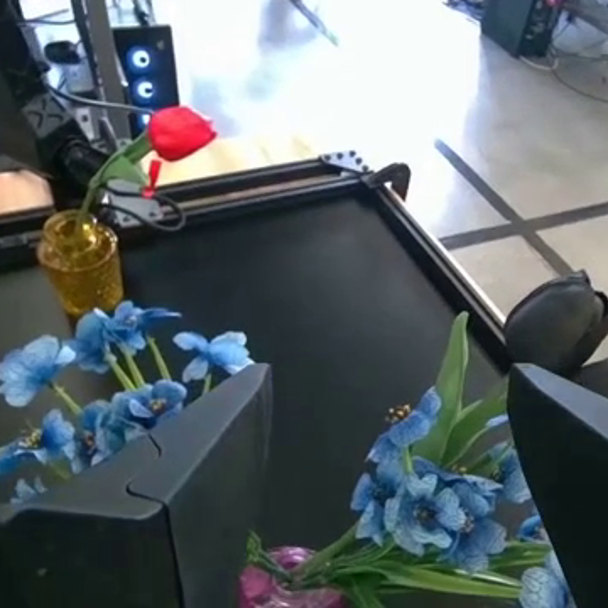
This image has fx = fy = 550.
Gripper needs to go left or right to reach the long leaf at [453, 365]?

right

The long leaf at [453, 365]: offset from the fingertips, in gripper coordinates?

right: 3.6 centimeters / down: 6.2 centimeters / forward: 13.2 centimeters

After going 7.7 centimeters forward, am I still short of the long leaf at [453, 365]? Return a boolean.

true

